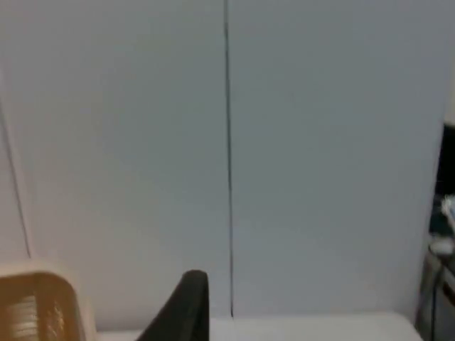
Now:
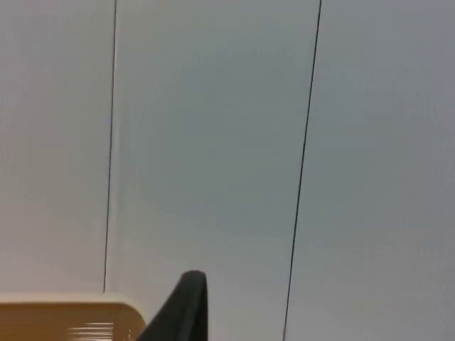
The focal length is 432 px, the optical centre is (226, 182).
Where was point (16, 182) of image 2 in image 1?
out of view
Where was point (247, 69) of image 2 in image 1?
out of view
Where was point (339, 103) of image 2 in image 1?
out of view
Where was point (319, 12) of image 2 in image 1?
out of view
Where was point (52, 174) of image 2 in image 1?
out of view
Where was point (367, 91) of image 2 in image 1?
out of view
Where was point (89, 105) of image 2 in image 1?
out of view
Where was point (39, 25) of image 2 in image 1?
out of view
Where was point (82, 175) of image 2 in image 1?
out of view
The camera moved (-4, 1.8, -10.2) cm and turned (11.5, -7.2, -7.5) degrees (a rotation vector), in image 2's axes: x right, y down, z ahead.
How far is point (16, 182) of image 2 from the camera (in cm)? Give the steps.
Same point in image 1: out of view, so can't triangulate
Estimated depth ≈ 67.6 cm
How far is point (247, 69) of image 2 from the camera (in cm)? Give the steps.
Same point in image 1: out of view, so can't triangulate
Estimated depth ≈ 64.4 cm
